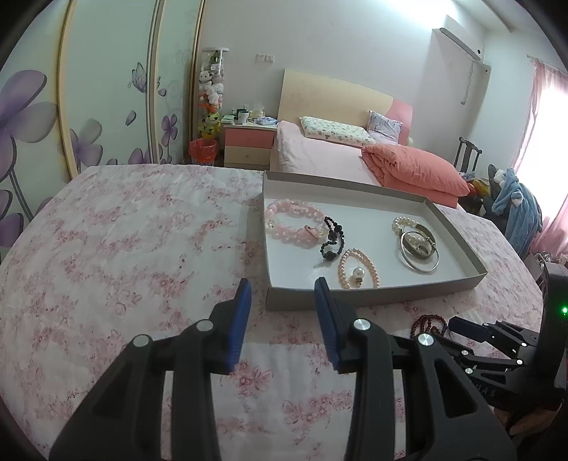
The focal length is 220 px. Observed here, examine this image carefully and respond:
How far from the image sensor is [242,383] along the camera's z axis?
0.128m

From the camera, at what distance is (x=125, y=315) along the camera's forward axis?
0.472 feet

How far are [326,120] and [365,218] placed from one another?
191.3cm

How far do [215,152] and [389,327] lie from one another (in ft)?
6.271

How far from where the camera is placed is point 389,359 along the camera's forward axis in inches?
2.20

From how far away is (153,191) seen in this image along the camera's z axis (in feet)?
0.961

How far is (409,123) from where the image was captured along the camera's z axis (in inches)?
76.63

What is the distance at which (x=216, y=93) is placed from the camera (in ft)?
5.240

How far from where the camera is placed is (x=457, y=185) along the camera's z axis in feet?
3.547

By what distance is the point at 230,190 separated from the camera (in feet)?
1.059

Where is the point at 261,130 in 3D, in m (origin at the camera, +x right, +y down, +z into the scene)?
(-0.182, -0.867, 1.725)

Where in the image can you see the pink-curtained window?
(543, 149)

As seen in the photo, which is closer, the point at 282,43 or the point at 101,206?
the point at 101,206

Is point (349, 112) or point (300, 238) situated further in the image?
point (349, 112)

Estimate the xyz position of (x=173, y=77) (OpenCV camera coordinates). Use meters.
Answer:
(-0.853, -1.195, 1.215)

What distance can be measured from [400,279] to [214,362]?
0.775 ft

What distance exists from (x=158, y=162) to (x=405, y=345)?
65.54 inches
